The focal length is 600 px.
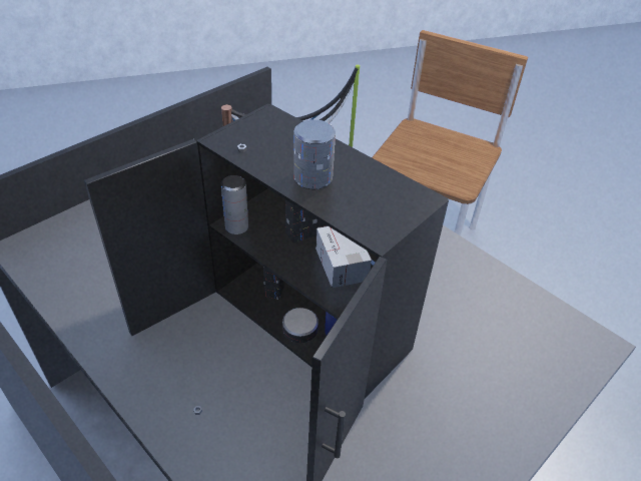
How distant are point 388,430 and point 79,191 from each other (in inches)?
43.71

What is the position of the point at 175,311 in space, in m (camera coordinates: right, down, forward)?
(-0.357, 0.174, 1.468)

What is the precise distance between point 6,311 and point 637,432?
235.6 centimetres

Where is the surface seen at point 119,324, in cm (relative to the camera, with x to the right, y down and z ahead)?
(-48.8, 20.3, 144.7)

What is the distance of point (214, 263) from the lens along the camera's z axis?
1454mm

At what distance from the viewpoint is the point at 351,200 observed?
1093 millimetres

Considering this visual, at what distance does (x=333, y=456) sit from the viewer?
119.4 centimetres

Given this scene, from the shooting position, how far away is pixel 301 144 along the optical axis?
1.046 m

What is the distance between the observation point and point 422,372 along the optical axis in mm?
1379

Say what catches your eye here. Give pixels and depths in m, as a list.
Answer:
- box (342, 258): 1.215 m
- can (299, 325): 1.411 m

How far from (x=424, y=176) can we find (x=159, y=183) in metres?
1.299

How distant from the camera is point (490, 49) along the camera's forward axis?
7.293 ft

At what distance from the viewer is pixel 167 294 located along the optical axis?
4.639 ft

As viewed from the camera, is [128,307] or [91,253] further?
[91,253]

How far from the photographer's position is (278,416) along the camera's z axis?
4.213 feet

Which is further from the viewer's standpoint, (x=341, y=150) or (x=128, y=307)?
(x=128, y=307)

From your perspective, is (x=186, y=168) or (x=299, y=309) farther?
(x=299, y=309)

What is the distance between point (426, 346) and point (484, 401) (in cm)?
18.4
